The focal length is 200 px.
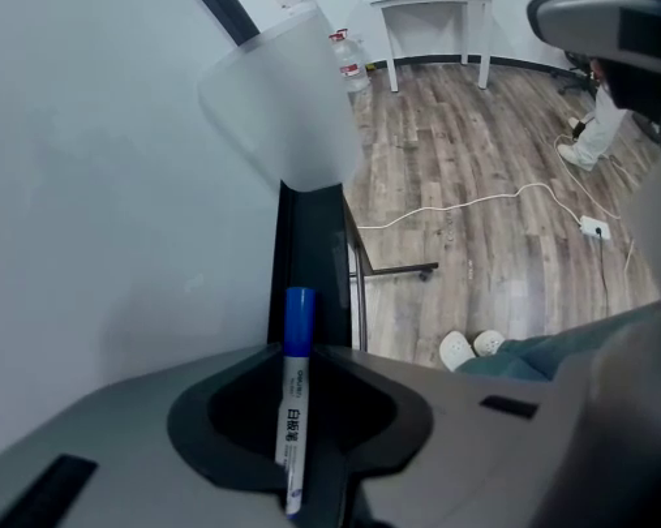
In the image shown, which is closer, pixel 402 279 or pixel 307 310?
pixel 307 310

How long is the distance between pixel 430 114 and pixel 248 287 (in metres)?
1.724

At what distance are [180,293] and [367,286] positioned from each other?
94.9 centimetres

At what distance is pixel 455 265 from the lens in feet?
2.875

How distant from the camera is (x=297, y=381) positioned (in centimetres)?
10.3

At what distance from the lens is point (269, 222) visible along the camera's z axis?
0.125 meters

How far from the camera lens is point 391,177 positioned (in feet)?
3.674

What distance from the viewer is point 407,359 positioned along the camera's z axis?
2.713 ft

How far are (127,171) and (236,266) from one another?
0.066m

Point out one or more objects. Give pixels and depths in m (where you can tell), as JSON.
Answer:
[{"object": "translucent cup", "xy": [282, 110]}, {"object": "marker", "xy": [292, 415], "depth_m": 0.097}, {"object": "dark tray", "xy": [301, 248], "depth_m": 0.137}]

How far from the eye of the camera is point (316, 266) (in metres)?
0.130

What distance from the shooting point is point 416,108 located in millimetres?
1224

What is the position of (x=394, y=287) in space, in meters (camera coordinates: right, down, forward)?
(0.303, 0.112, 0.938)

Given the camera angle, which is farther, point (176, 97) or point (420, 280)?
point (420, 280)

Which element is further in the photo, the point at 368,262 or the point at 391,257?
the point at 391,257

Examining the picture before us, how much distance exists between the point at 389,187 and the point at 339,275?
1.136 m

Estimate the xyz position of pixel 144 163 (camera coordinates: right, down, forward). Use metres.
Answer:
(-0.067, -0.037, 0.047)

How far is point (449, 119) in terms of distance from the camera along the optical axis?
1112mm
